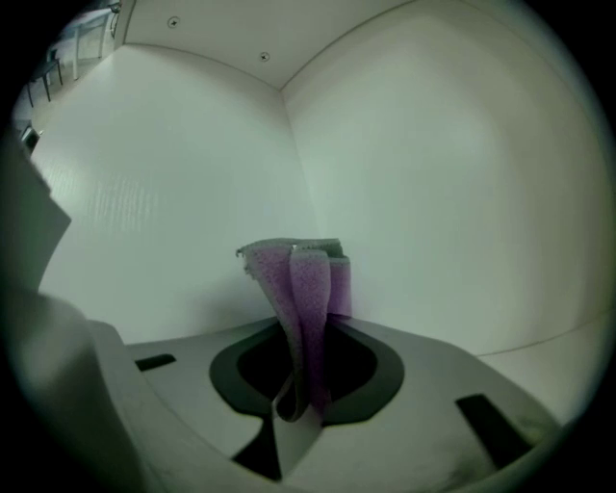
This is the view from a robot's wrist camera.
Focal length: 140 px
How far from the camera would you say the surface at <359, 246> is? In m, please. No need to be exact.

Around 0.14 m.

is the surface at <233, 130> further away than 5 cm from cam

yes

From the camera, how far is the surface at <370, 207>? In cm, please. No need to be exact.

13 cm or so.

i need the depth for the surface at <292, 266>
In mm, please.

Maybe 94 mm.

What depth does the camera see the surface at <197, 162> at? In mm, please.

Close to 87 mm.

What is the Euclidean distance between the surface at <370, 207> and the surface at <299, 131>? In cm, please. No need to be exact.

I'd say 14 cm.

